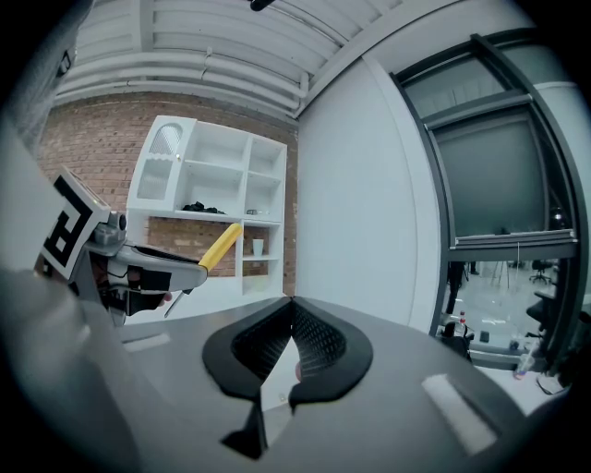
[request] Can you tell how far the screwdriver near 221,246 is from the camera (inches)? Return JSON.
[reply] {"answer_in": 6.5}
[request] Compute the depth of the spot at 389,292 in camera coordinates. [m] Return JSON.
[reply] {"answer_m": 0.633}
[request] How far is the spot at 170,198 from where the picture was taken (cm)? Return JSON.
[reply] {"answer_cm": 64.2}
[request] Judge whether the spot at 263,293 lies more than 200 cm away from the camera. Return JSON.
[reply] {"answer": false}
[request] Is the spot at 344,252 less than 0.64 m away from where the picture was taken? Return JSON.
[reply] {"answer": false}
